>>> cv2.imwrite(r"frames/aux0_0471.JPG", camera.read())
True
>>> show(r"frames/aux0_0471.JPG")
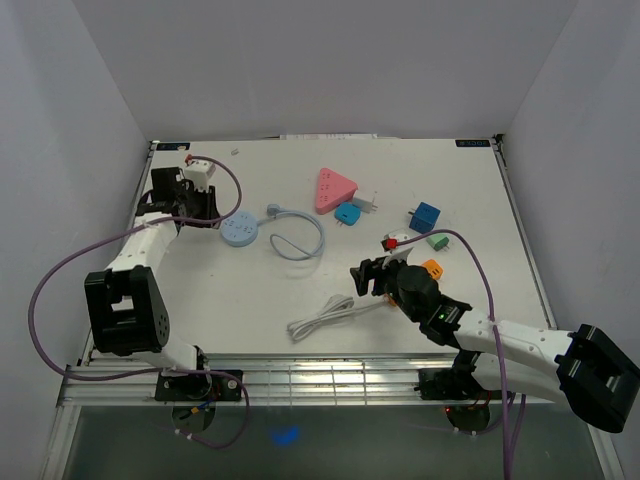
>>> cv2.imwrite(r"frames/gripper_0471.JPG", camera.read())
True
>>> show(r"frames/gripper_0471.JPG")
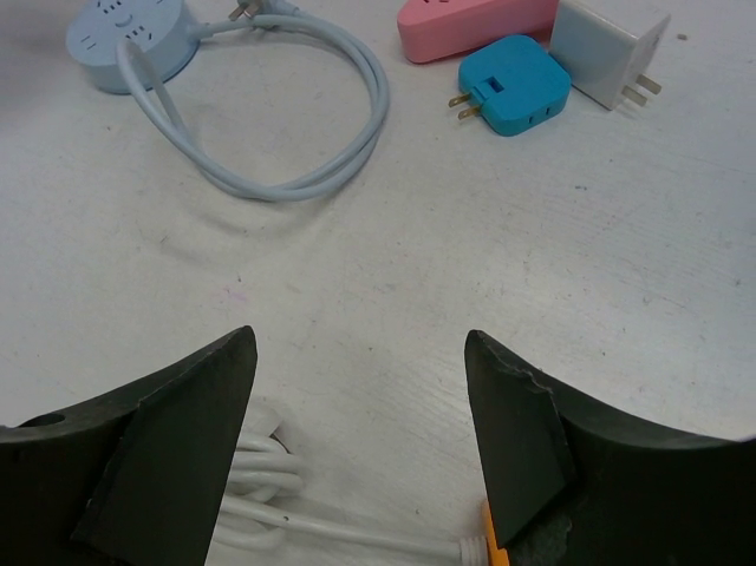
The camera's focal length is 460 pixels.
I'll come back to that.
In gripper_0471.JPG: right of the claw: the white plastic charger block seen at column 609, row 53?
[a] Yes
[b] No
a

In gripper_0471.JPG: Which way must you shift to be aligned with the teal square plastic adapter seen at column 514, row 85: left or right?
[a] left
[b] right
b

